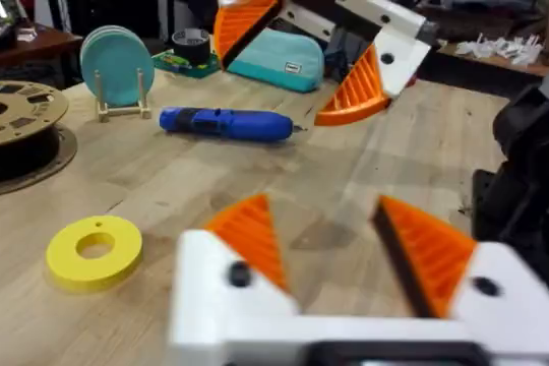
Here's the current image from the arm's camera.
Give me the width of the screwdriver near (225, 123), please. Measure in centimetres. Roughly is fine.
4
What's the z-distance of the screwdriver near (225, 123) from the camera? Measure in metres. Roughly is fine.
0.56
